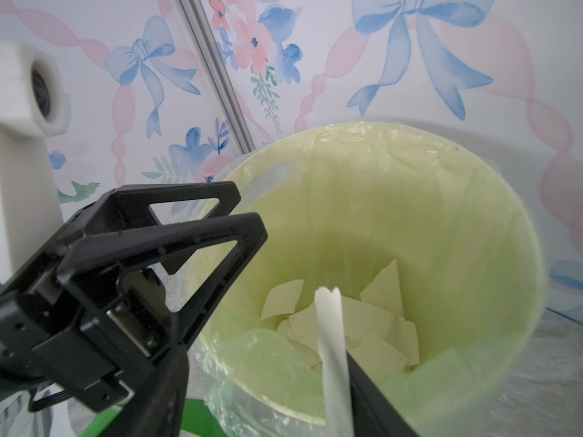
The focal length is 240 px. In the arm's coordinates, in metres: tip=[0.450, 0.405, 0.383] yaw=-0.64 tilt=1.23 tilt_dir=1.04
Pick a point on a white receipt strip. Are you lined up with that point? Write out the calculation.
White receipt strip: pixel (332, 341)
Spot straight below the gripper: (298, 393)
Offset right in the picture ≈ 0.027 m
Offset up in the picture ≈ 0.003 m
Picture right, in the arm's axes = (cos(yaw), sin(yaw)) = (cos(-0.64), sin(-0.64)) = (0.802, -0.597)
Picture up, in the arm's axes = (-sin(yaw), cos(yaw)) = (0.597, 0.802)
Move = offset right · picture right + offset up · picture up = 0.027 · (0.802, -0.597) + 0.003 · (0.597, 0.802) = (0.023, -0.014) m
Target = tip + move = (0.450, 0.405) + (0.023, -0.014) = (0.473, 0.391) m
Distance to move = √(0.023² + (-0.014)²) = 0.027 m
Lined up (within 0.02 m)? 0.027 ≥ 0.02, so no
